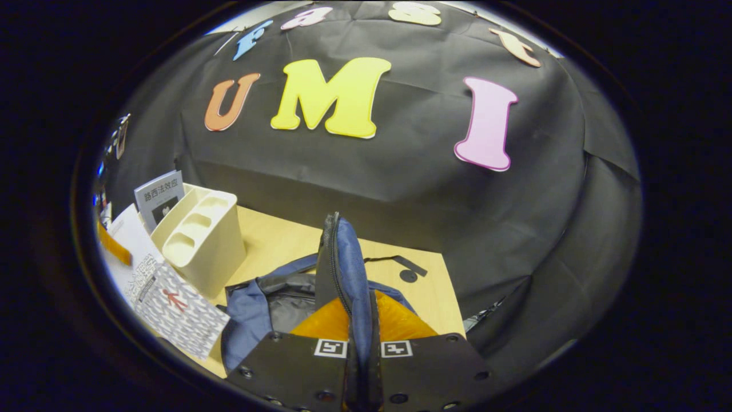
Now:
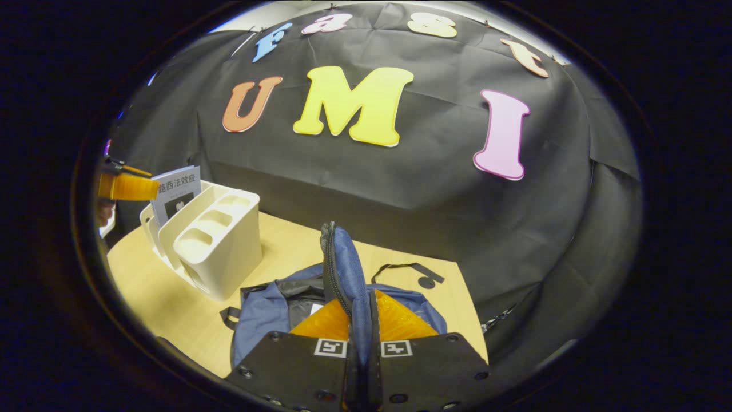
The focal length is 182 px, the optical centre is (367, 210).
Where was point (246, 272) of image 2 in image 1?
[231, 270]
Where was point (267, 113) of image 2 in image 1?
[246, 110]
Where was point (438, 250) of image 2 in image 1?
[420, 242]
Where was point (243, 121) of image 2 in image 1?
[223, 119]
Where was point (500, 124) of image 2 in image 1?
[484, 112]
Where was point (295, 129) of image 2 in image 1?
[272, 125]
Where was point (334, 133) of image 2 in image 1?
[310, 126]
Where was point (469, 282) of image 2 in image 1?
[453, 275]
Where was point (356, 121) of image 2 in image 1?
[332, 114]
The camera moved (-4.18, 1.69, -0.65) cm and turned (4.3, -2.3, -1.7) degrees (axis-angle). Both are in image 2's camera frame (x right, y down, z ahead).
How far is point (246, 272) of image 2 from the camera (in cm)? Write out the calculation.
Same point in image 1: (231, 270)
Lens distortion: too large to triangulate
Depth by eye: about 34.7 cm
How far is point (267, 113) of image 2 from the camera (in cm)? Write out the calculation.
Same point in image 1: (246, 110)
Lens distortion: too large to triangulate
Depth by eye: about 51.5 cm
